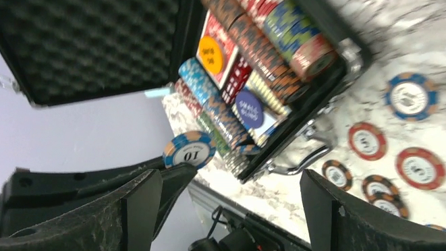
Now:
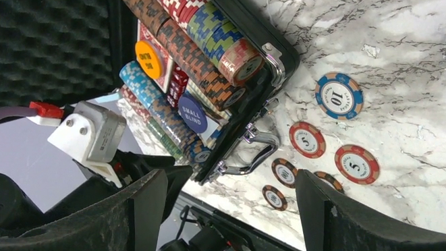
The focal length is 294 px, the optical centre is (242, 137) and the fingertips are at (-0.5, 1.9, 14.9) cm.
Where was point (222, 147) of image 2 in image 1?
[276, 144]
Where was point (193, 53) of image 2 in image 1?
[263, 47]
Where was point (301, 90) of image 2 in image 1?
[369, 90]
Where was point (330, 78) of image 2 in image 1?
[404, 78]
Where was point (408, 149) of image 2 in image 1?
out of view
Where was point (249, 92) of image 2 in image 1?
[317, 88]
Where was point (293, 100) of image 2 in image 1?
[357, 101]
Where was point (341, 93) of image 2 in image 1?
[413, 93]
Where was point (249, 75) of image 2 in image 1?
[318, 72]
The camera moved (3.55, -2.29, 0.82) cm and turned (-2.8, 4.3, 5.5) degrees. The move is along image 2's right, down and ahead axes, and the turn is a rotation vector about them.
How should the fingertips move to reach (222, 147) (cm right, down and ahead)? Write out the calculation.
In image 1: (276, 144)
Lens distortion: small
Corrected for the turn = (276, 144) rotated by (2.8, -4.3, -5.5) degrees = (254, 127)
Parallax in x = 254 − 222 = 32 px
Pixels from centre = 254 − 242 = 12 px
Depth = (focal length × move right − pixels from centre × move ahead) / parallax = (294 × 3.55 − 12 × 0.82) / 32 = (1043.7 − 9.84) / 32 = 1033.86 / 32 = 32.3 cm
Right of the camera = (x − centre x) × depth / focal length = (222 − 242) × 32.3 / 294 = -2.2 cm
Down from the camera = (y − centre y) × depth / focal length = (147 − 137) × 32.3 / 294 = 1.1 cm
Offset = (right, down, depth) − fingertips = (-2.2, 1.1, 32.3) − (-0.5, 1.9, 14.9) = (-1.7, -0.8, 17.4) cm
Would closing now pinch that exact spot? no
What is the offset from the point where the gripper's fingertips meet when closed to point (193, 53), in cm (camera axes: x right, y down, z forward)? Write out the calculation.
In image 1: (263, 47)
Lens distortion: small
Corrected for the turn = (263, 47) rotated by (2.8, -4.3, -5.5) degrees = (232, 31)
Parallax in x = 232 − 193 = 39 px
Pixels from centre = 232 − 242 = -10 px
Depth = (focal length × move right − pixels from centre × move ahead) / parallax = (294 × 3.55 − (-10) × 0.82) / 39 = (1043.7 − (-8.2)) / 39 = 1051.9 / 39 = 27.0 cm
Right of the camera = (x − centre x) × depth / focal length = (193 − 242) × 27.0 / 294 = -4.5 cm
Down from the camera = (y − centre y) × depth / focal length = (53 − 137) × 27.0 / 294 = -7.7 cm
Offset = (right, down, depth) − fingertips = (-4.5, -7.7, 27.0) − (-0.5, 1.9, 14.9) = (-4.0, -9.6, 12.1) cm
Would closing now pinch that exact spot? no
